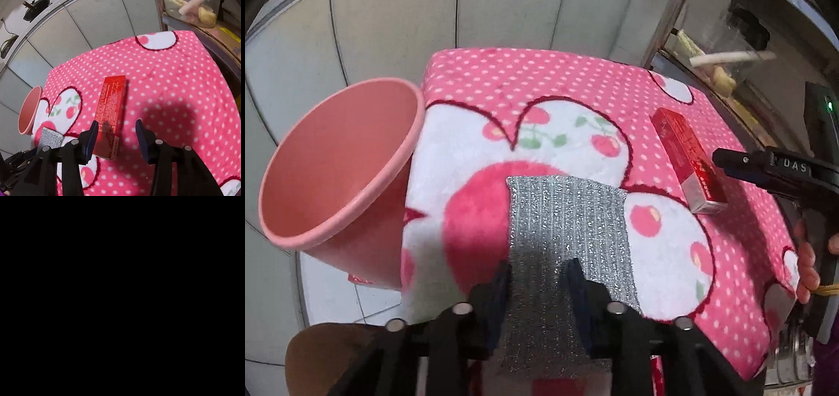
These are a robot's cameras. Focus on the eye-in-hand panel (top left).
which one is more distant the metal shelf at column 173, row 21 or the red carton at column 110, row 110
The metal shelf.
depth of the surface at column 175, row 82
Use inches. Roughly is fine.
6 in.
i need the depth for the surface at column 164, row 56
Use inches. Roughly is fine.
8 in.
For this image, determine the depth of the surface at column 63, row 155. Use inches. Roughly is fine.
2 in.
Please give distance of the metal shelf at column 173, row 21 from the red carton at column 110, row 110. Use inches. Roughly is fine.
14 in.
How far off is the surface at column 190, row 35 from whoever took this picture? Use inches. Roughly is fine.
8 in.
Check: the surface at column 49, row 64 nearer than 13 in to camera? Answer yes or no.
No.
